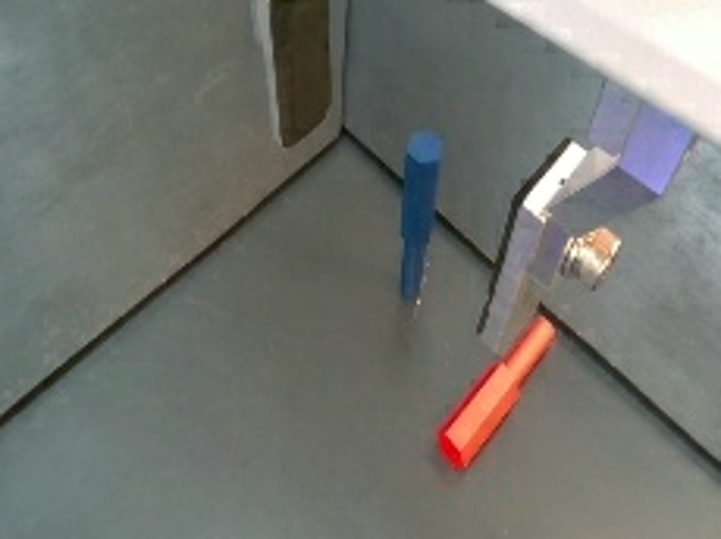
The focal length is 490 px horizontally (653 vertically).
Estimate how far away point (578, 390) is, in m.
0.328
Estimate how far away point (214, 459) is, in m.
0.306
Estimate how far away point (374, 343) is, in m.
0.345
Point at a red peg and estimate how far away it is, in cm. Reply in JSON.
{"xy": [496, 396], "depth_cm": 30.2}
